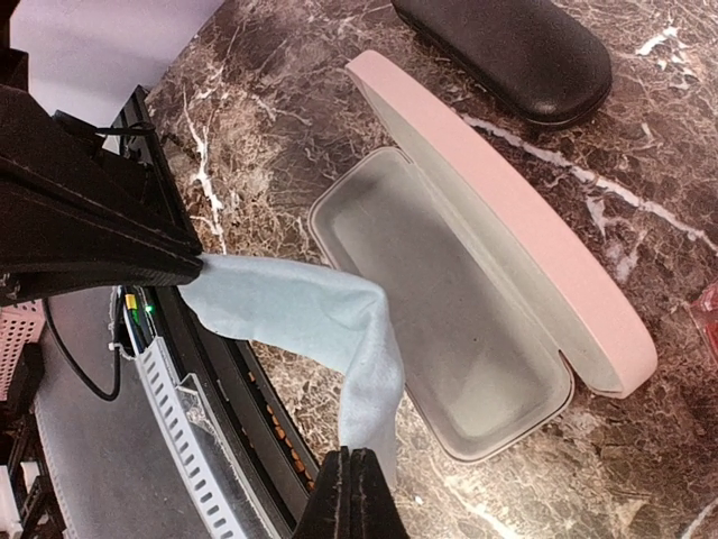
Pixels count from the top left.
With the open pink case at 448,314 as zero, what's the depth of the spot at 257,464?
A: 2 cm
B: 4 cm
B
Distance from camera: which is greater, the spot at 647,182 or the spot at 24,248?
A: the spot at 647,182
B: the spot at 24,248
A
So how far away from us is the spot at 61,185 in this picture?
A: 8 cm
B: 5 cm
C: 12 cm
D: 18 cm
A
Tell me: the spot at 534,58 or the spot at 274,180, which is nearer the camera?
A: the spot at 274,180
B: the spot at 534,58
B
